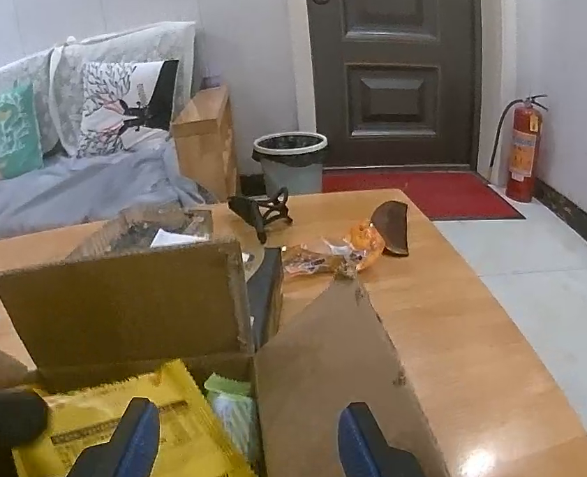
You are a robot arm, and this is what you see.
What's the spatial distance between the surface at (432, 119) and the surface at (129, 24)? In feet, please. Roughly is fine.
5 ft

What distance separates the surface at (129, 24) from the camera? In feet, please. Roughly is fine.
5 ft

How far from the surface at (54, 159) is the surface at (500, 458)? In feet, please. Roughly is fine.
6 ft

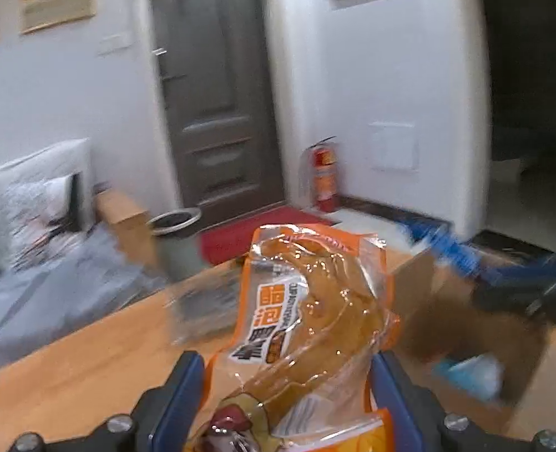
What's the spatial distance between the surface at (359, 125) and the surface at (221, 199)? In feet, please. Roughly is fine.
4 ft

What distance separates the surface at (325, 212) from the camera? In feet, please. Roughly is fine.
8 ft

How far from the surface at (325, 212) is the surface at (300, 438)? In feet, please. Roughly is fine.
8 ft

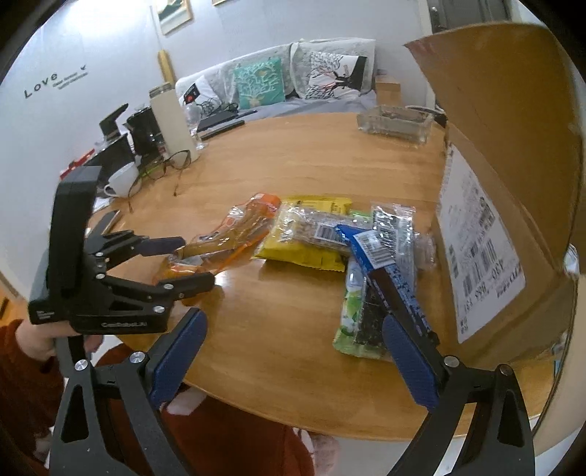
What's the spatial distance between the surface at (223, 122) and the surface at (425, 242)? In feet, please. Roughly is fine.
5 ft

What distance separates the surface at (223, 122) from the camera? In feet, please. Roughly is fine.
4 ft

How far from the surface at (180, 71) is the surface at (189, 302)? In feet, please. Roughly is fine.
8 ft

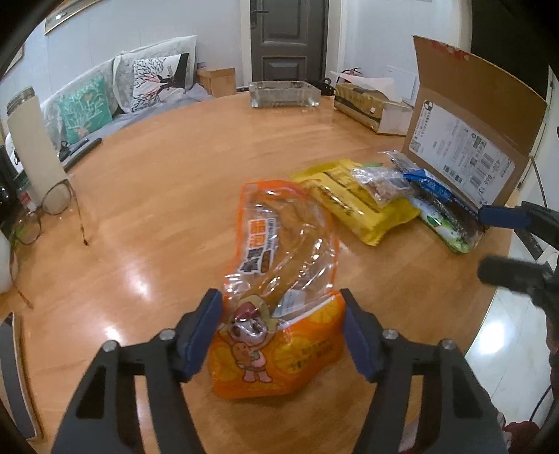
What's the spatial distance between the surface at (312, 65) and the surface at (139, 205)? In feet, please. Roughly is fine.
8 ft

What distance separates the surface at (316, 120) from the camera? In feet, please. Roughly is fine.
1 ft

How far from the surface at (246, 67) is the surface at (351, 162)? In feet, please. Roughly is fine.
6 ft

